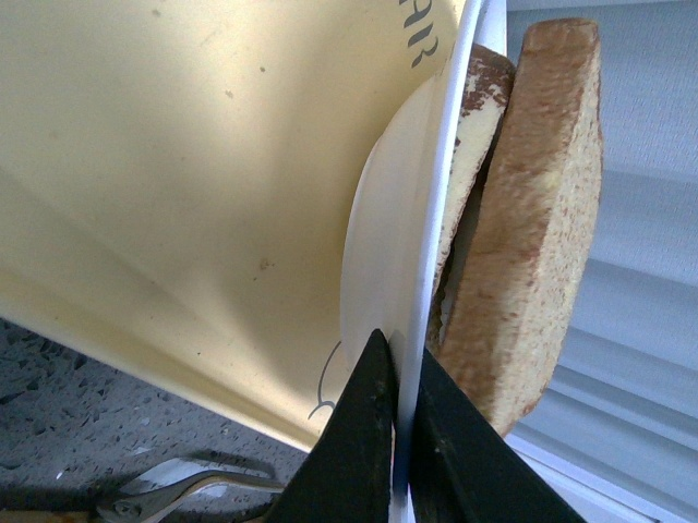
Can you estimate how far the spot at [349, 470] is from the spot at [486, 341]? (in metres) 0.053 metres
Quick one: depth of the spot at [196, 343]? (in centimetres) 11.7 centimetres
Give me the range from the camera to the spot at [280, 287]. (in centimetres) 14.0 centimetres
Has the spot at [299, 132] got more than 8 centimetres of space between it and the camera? yes
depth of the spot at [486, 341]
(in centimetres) 10.1 centimetres
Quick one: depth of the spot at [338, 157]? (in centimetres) 14.5 centimetres
